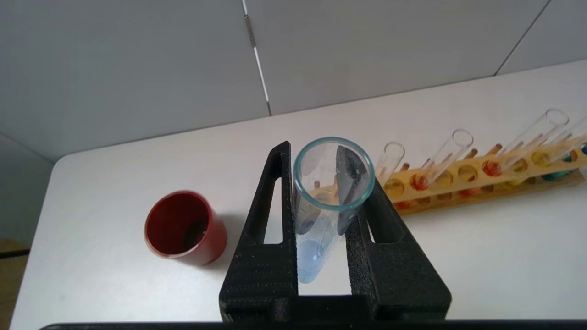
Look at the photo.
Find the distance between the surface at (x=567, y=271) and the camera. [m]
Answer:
0.370 m
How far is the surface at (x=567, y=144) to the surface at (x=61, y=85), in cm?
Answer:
63.8 cm
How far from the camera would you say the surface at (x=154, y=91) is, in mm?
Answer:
433 mm
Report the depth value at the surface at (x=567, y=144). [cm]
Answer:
33.8 cm
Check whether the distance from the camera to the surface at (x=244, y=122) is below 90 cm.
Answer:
yes
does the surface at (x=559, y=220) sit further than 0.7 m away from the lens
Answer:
no
